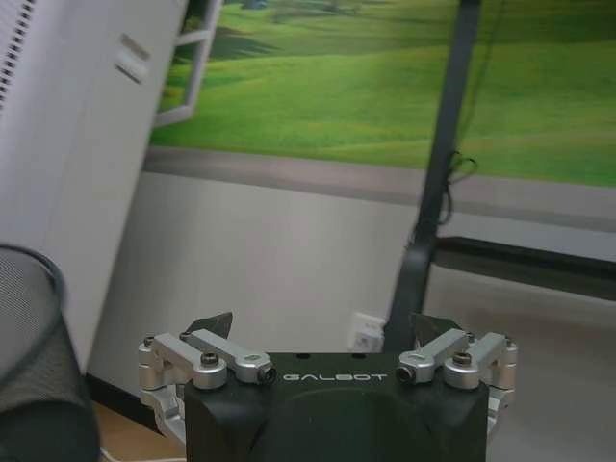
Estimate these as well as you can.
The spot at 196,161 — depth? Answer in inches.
around 42 in
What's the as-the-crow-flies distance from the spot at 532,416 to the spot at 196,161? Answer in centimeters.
around 99 cm
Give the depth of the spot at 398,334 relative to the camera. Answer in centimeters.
around 53 cm
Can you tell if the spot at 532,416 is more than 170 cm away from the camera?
no
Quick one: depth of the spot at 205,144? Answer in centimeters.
around 107 cm
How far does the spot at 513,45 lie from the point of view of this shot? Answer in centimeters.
around 80 cm
